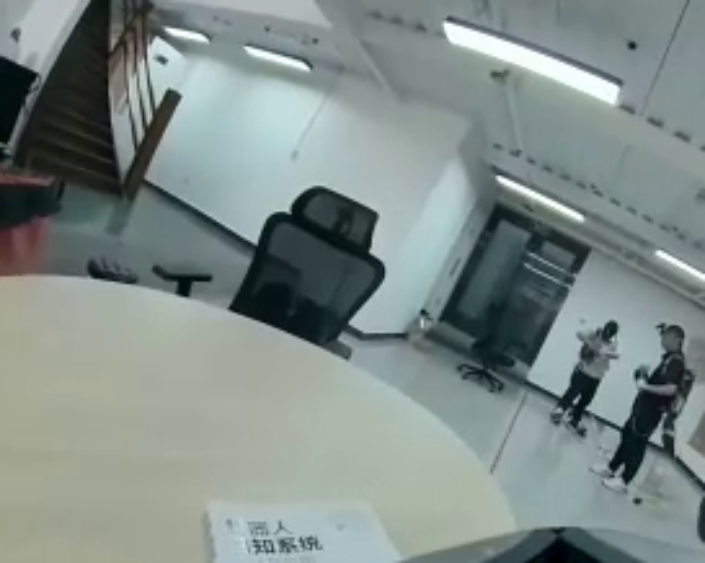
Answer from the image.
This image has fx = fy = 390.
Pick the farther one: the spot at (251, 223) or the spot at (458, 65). spot at (251, 223)
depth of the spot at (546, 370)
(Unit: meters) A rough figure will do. 4.4
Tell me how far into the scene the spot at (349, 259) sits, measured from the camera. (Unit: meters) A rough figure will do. 1.6
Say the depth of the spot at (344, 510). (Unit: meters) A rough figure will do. 0.5
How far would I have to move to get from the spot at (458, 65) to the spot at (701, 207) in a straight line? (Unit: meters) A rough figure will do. 2.7
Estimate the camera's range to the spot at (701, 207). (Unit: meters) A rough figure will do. 2.8
